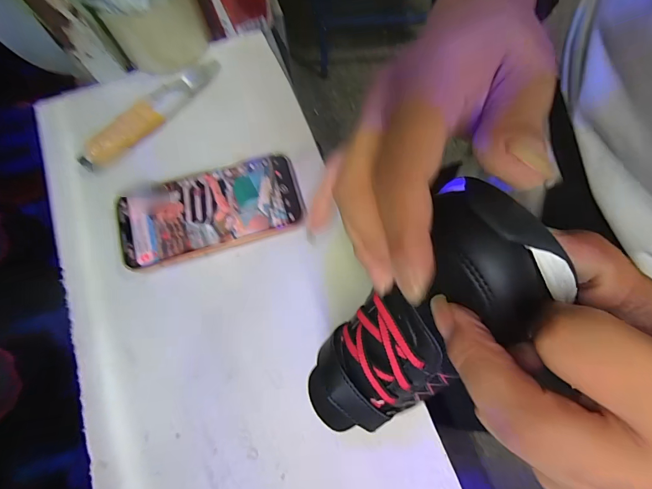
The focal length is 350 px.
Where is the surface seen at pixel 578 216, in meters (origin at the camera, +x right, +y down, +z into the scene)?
(0.168, -0.019, 0.227)

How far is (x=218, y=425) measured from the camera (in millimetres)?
288

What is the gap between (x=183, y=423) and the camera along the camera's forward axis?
0.289 meters

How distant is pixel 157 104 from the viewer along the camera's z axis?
1.177 feet

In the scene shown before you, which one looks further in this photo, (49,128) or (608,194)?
(49,128)

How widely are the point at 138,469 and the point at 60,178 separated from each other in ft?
0.908

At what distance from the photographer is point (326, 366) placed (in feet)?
0.652

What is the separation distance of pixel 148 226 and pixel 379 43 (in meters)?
1.334

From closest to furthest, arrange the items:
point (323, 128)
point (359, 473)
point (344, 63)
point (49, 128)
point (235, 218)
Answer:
point (359, 473), point (235, 218), point (49, 128), point (323, 128), point (344, 63)

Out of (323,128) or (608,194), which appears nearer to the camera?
(608,194)

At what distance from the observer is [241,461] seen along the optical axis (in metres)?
0.278

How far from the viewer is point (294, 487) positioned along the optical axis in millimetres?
272

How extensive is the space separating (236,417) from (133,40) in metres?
0.380

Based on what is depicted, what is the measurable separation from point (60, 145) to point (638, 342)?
459mm

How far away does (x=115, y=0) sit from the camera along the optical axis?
32.6 centimetres

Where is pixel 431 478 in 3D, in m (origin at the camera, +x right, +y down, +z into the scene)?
(0.083, 0.182, 0.267)

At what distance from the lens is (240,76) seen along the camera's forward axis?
38.4 cm

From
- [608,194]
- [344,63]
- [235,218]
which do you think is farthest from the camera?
[344,63]

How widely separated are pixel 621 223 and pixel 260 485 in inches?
12.45

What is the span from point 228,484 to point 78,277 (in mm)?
220

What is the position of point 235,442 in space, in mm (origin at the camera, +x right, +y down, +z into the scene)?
(-72, 158, 283)

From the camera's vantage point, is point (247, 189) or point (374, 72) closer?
point (247, 189)

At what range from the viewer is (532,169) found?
10.9 centimetres
